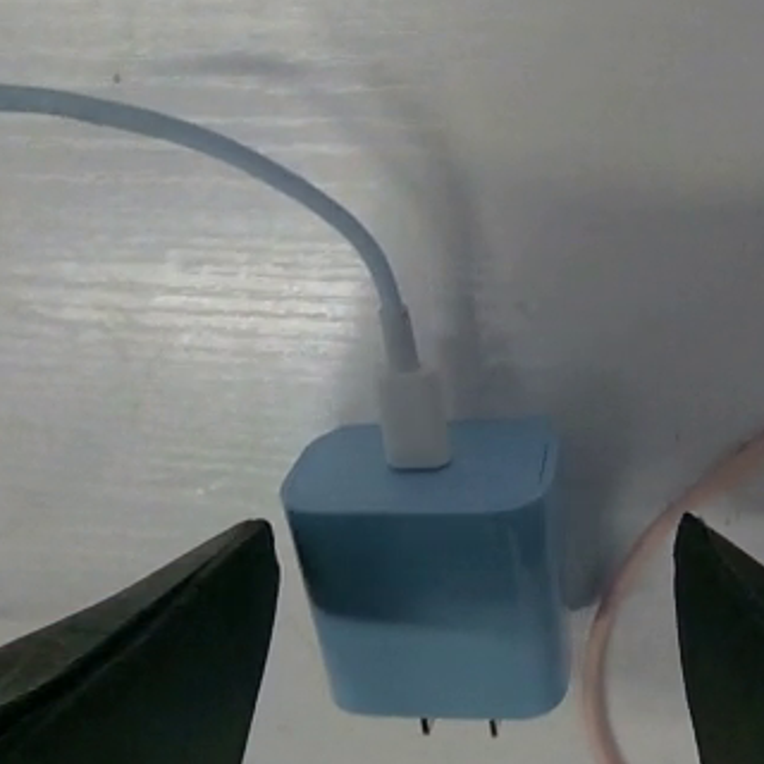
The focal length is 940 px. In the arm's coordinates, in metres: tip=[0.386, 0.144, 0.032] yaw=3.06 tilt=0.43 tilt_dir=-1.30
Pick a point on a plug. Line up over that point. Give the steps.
Plug: pixel (428, 567)
Spot straight below the gripper: (470, 546)
Gap right in the picture ≈ -0.004 m
Gap up in the picture ≈ 0.003 m
Picture right, in the arm's axes = (cos(yaw), sin(yaw)) = (cos(3.06), sin(3.06)) = (-0.997, 0.082)
Picture up, in the arm's axes = (-sin(yaw), cos(yaw)) = (-0.082, -0.997)
Move = gap right * picture right + gap up * picture up = -0.004 * (-0.997, 0.082) + 0.003 * (-0.082, -0.997) = (0.004, -0.003) m
New position = tip + move = (0.386, 0.144) + (0.004, -0.003) = (0.390, 0.141) m
Distance to move = sqrt(0.004^2 + (-0.003)^2) = 0.005 m
Lined up before moving (within 0.02 m)? 0.005 < 0.02, so yes
